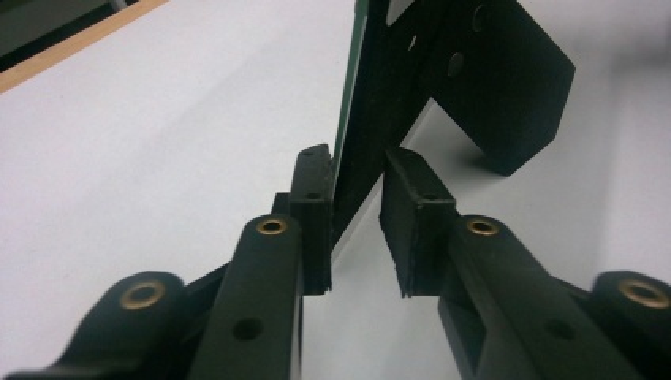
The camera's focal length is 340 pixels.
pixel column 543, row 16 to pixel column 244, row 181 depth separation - 0.097 meters
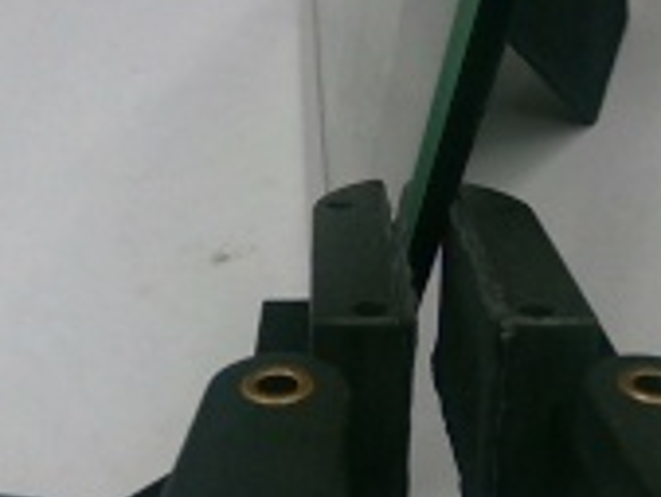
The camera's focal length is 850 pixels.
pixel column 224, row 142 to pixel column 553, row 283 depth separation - 0.144 meters
